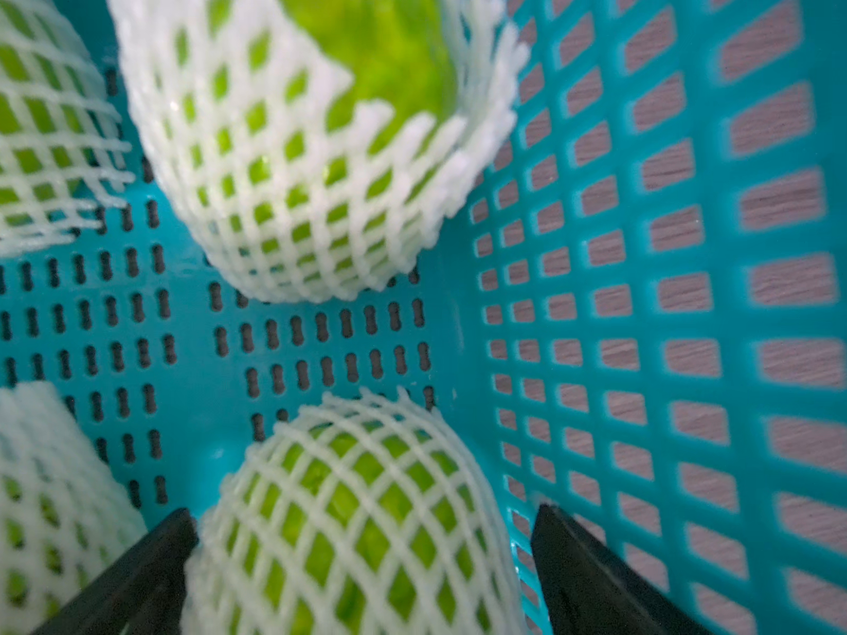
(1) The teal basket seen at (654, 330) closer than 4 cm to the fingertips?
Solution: no
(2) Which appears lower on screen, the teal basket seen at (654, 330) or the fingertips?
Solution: the fingertips
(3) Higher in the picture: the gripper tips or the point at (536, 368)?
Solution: the point at (536, 368)
